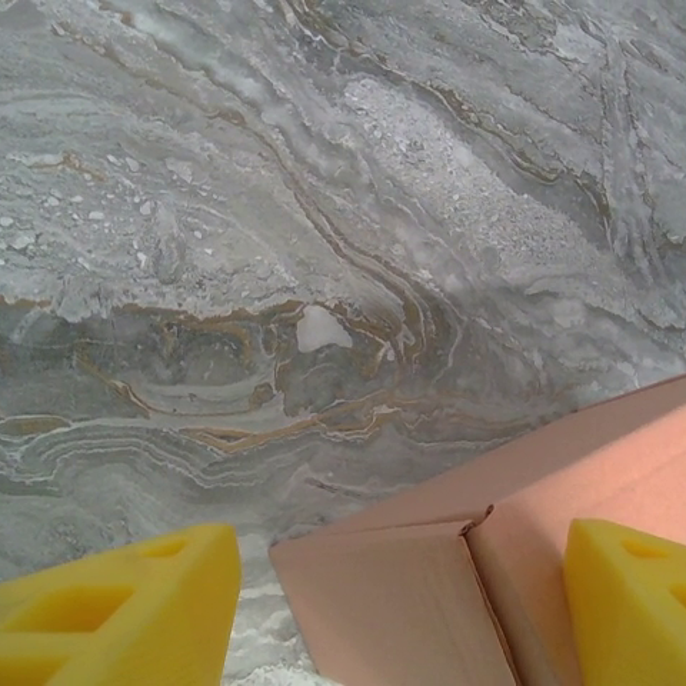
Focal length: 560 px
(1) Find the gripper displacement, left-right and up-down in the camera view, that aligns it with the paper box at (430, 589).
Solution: right: 0.6 centimeters, then down: 1.5 centimeters
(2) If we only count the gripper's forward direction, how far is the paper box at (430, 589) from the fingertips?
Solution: 0.6 centimeters
